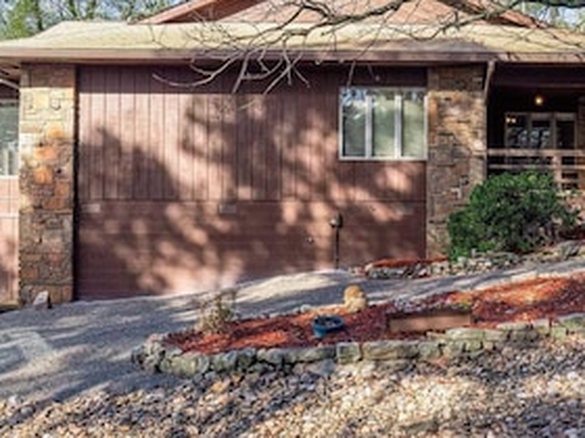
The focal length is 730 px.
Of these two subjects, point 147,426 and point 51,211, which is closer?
point 147,426

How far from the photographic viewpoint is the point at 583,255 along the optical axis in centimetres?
881

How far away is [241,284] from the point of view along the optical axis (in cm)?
1125

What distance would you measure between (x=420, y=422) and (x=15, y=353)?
4936 millimetres

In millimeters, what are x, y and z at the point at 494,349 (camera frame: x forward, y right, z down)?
(5462, 1556, 1005)

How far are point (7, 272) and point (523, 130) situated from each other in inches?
401

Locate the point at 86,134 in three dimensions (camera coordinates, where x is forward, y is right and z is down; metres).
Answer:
(11.79, -3.11, -1.33)

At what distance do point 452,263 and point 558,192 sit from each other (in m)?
1.99

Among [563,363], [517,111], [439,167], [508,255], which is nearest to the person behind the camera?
[563,363]

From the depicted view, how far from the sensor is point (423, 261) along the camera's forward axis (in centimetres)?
1046

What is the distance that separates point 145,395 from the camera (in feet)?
19.1

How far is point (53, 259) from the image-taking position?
38.3 feet

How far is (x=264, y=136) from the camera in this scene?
456 inches

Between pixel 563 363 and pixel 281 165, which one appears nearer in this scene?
pixel 563 363

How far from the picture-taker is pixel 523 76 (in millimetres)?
12091

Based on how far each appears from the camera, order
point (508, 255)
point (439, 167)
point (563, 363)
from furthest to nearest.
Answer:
point (439, 167) → point (508, 255) → point (563, 363)

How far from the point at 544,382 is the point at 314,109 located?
747cm

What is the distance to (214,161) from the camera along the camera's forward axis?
11.7 m

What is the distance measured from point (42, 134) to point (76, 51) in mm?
1466

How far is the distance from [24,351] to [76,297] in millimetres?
3958

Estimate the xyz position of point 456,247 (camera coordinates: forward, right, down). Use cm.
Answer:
(1015, 235, 40)

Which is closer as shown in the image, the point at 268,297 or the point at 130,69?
the point at 268,297

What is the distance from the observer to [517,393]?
184 inches
